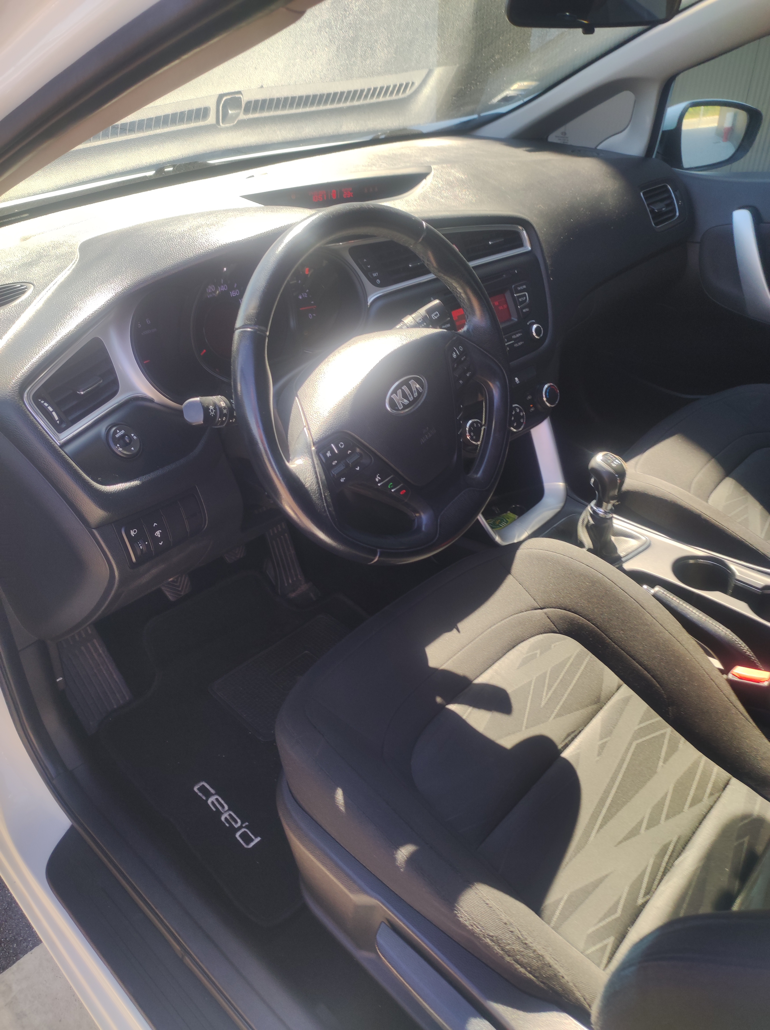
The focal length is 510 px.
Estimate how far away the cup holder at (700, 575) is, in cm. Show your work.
Endpoints: (672, 567), (735, 577)
Real span: about 10.3 cm
Span in pixels = sqrt((735 - 672)^2 + (577 - 567)^2) = 64 px
Distance = focal length * real span / span in pixels = 510 * 10.3 / 64 = 82.1 cm
